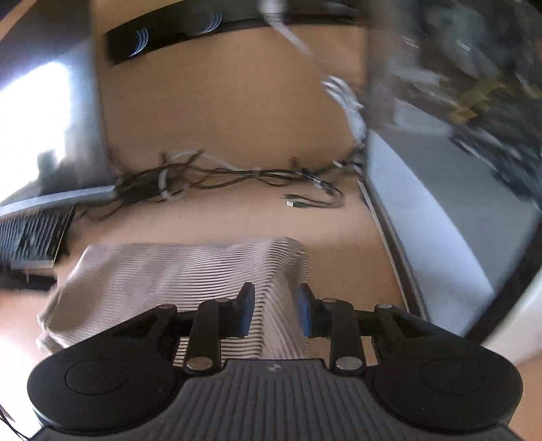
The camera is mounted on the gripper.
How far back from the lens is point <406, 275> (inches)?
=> approximately 9.4 inches
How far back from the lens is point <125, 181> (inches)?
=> approximately 18.6 inches
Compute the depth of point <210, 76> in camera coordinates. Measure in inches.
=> approximately 14.9 inches
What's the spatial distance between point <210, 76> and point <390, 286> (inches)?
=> approximately 17.2 inches
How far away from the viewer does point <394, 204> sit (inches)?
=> approximately 11.2 inches
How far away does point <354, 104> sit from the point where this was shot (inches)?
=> approximately 14.6 inches
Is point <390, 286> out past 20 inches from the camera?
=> no
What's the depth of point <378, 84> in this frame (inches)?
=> approximately 11.6 inches
